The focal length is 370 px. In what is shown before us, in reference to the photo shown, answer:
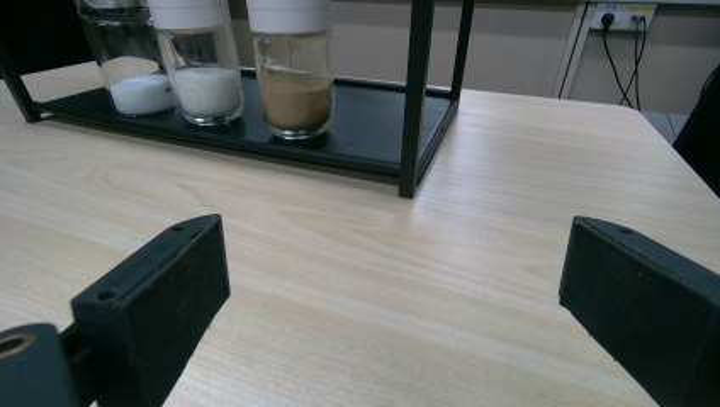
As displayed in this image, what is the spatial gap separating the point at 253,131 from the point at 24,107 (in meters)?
0.24

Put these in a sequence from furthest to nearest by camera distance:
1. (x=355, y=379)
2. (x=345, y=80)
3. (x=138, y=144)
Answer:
(x=345, y=80) → (x=138, y=144) → (x=355, y=379)

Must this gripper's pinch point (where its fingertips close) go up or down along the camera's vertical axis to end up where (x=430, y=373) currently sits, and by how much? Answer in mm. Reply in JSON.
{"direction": "down", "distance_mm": 59}

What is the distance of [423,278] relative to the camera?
0.19 meters

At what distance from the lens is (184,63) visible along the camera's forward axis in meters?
0.30

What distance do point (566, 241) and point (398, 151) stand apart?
0.430ft

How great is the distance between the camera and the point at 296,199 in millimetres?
249

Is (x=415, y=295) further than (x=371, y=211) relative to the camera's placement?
No

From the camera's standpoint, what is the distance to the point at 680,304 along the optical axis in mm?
65

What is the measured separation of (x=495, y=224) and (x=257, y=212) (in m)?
0.15

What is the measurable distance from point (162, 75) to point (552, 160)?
0.36 metres

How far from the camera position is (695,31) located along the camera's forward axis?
4.043 feet

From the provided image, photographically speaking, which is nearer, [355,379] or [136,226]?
[355,379]

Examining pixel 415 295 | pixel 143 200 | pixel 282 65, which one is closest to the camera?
pixel 415 295

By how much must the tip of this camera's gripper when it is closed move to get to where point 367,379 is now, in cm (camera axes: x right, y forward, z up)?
(-0.6, 2.8, -6.0)

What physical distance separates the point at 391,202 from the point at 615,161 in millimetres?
204

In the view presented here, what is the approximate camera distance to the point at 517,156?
12.26 inches

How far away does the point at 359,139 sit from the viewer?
1.004ft

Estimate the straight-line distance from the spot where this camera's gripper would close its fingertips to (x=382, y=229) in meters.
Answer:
0.11

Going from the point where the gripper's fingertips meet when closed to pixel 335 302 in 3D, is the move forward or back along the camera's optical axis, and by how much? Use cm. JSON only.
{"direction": "forward", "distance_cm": 6.0}

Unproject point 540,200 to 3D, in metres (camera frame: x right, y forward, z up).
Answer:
(0.123, 0.250, 0.002)

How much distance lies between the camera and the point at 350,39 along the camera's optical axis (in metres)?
1.65

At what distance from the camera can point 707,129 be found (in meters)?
1.03

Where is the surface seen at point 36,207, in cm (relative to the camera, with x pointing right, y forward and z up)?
(-20.9, 23.7, -0.3)

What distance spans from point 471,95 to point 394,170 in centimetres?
26.3

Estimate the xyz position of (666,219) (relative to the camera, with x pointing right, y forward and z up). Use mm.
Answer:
(196, 234, -10)

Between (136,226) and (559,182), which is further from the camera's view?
(559,182)
